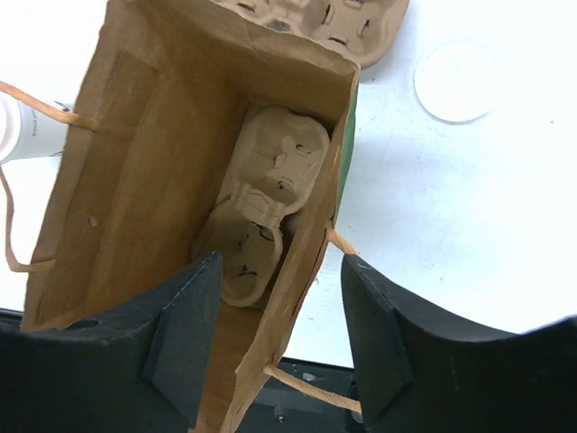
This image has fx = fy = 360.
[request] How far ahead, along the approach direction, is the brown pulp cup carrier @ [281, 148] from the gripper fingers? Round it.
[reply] 23 centimeters in the pointing direction.
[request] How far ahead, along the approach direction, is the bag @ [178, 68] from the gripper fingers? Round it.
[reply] 13 centimeters in the pointing direction.
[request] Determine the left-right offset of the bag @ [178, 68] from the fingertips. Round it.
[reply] 6 centimeters to the left or so.
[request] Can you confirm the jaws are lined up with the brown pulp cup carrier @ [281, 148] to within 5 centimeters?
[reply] no
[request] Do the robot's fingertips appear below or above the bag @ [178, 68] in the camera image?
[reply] The robot's fingertips appear below the bag @ [178, 68] in the camera image.
